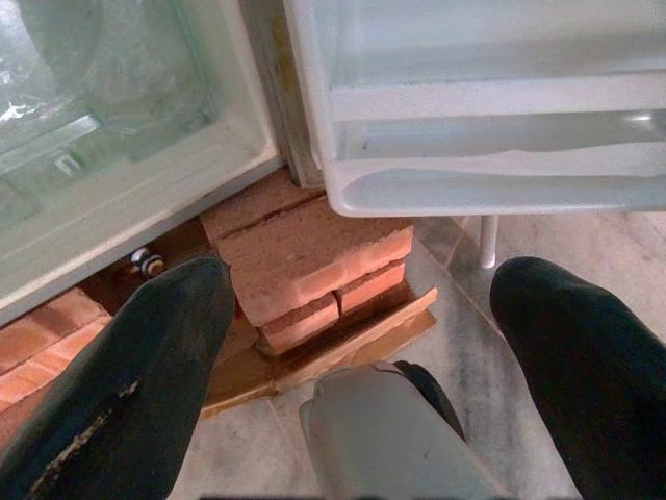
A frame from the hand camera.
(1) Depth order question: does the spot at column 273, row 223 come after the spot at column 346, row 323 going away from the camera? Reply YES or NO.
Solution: NO.
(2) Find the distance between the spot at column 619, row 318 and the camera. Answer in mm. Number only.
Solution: 70
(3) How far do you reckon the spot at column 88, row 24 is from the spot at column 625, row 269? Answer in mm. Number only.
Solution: 722
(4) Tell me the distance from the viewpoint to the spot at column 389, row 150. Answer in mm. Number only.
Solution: 286
